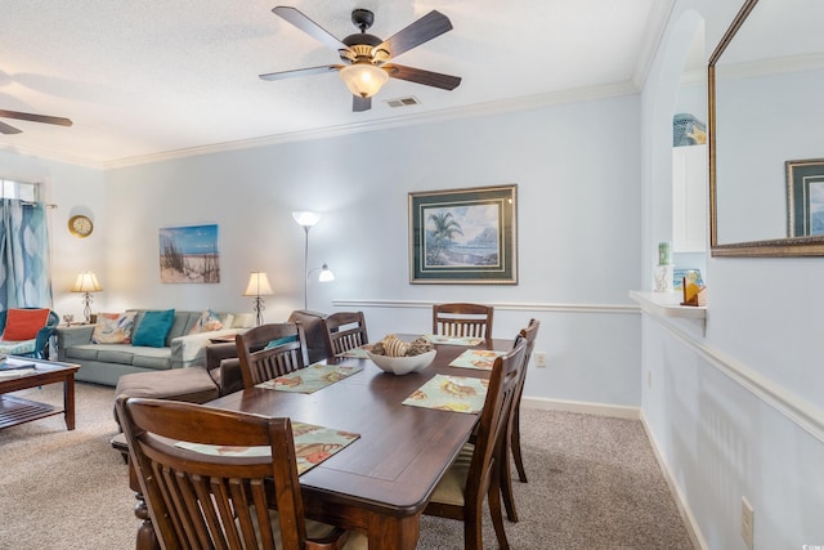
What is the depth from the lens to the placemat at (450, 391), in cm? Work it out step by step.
Edges: (406, 398), (483, 407)
Physical size parallel to the image plane ~ 28.9 cm
Size in pixels = sqrt((483 - 406)**2 + (407 - 398)**2) = 78 px
Focal length ~ 410 px
Distance = focal length * physical size / size in pixels = 410 * 28.9 / 78 = 151.9 cm
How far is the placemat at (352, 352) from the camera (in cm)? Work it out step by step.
Edges: (335, 355), (369, 350)
Physical size parallel to the image plane ~ 19.0 cm
Size in pixels = sqrt((369 - 335)**2 + (355 - 350)**2) = 34 px
Distance = focal length * physical size / size in pixels = 410 * 19.0 / 34 = 229.1 cm
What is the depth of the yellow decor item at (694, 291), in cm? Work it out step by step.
Edges: (696, 277), (696, 306)
Physical size parallel to the image plane ~ 12.3 cm
Size in pixels = 306 - 277 = 29 px
Distance = focal length * physical size / size in pixels = 410 * 12.3 / 29 = 173.9 cm
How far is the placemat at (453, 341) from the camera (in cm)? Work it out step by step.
Edges: (422, 337), (484, 340)
Physical size parallel to the image plane ~ 38.0 cm
Size in pixels = sqrt((484 - 422)**2 + (340 - 337)**2) = 62 px
Distance = focal length * physical size / size in pixels = 410 * 38.0 / 62 = 251.3 cm
